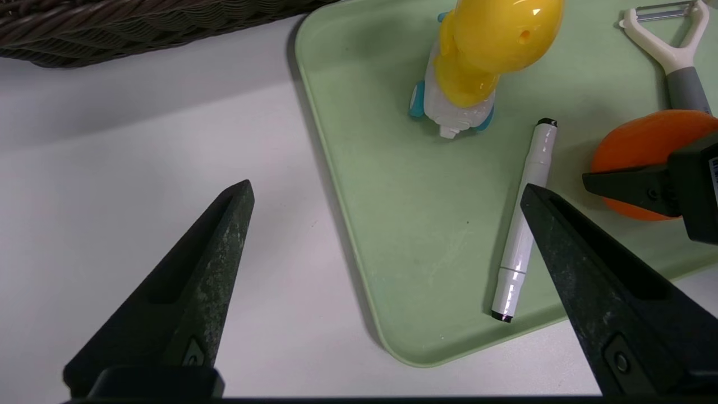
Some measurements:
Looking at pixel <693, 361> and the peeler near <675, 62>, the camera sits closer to pixel <693, 361>.
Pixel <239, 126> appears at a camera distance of 267 millimeters.
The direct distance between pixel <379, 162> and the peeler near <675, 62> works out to 248 millimeters.
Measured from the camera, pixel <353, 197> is 266 millimeters away.
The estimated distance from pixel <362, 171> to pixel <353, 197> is 20 millimeters.
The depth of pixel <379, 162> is 270 millimeters.
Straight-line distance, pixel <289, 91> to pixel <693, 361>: 262 millimeters.
